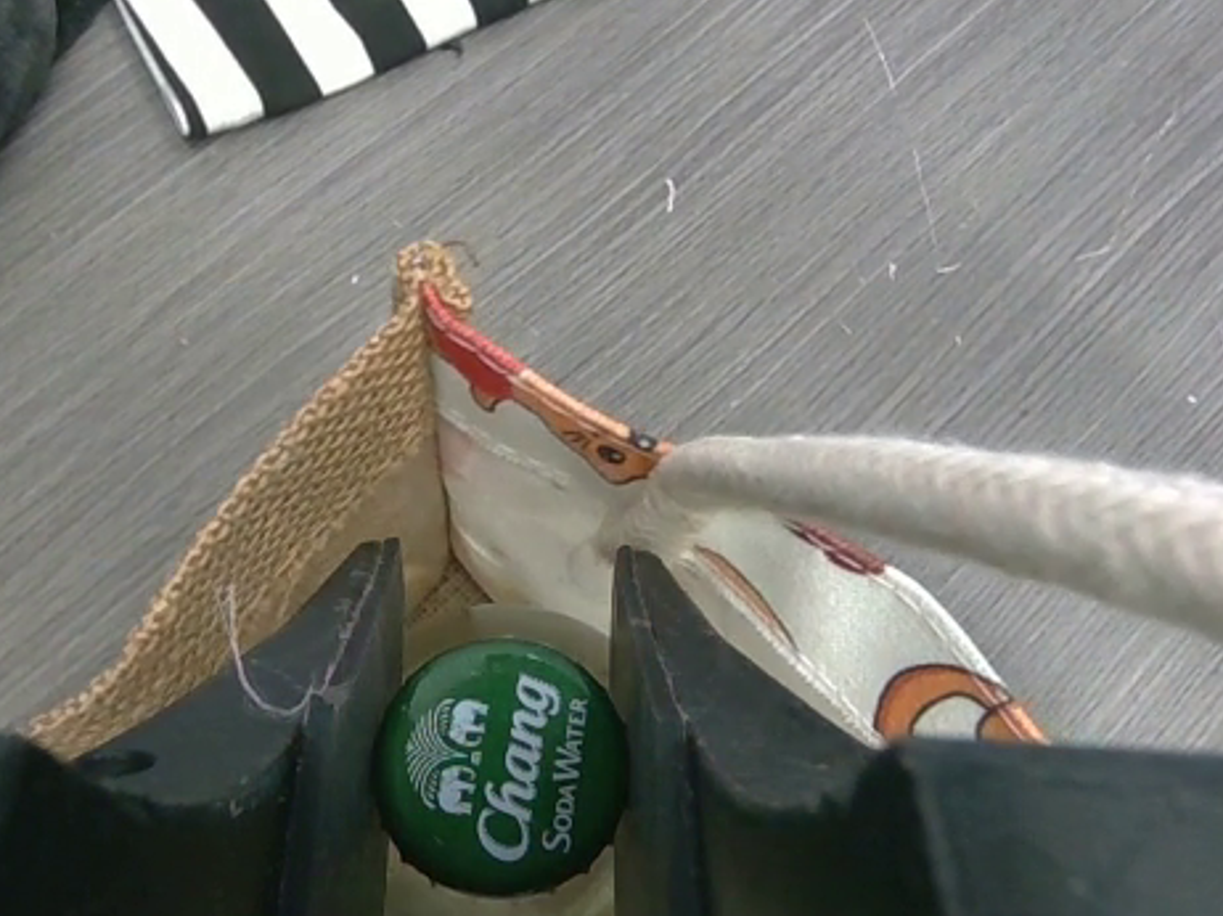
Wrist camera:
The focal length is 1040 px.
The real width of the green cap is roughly 2.6cm.
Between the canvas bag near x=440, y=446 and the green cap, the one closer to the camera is the green cap.
